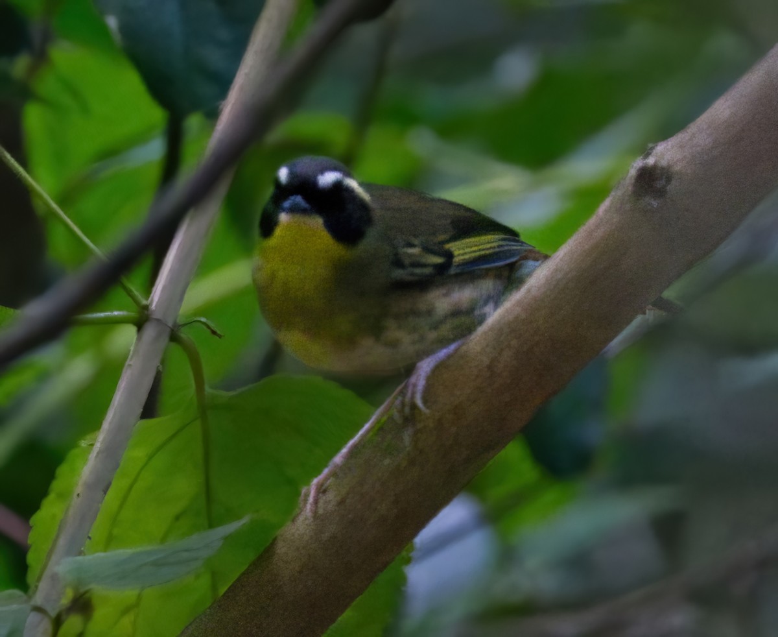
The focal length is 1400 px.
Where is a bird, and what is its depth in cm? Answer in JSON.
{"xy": [377, 278], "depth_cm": 38.4}
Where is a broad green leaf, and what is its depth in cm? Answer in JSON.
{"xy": [212, 497], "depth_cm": 31.8}
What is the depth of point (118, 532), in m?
0.31
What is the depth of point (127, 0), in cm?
34.7
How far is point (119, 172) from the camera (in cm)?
43.9
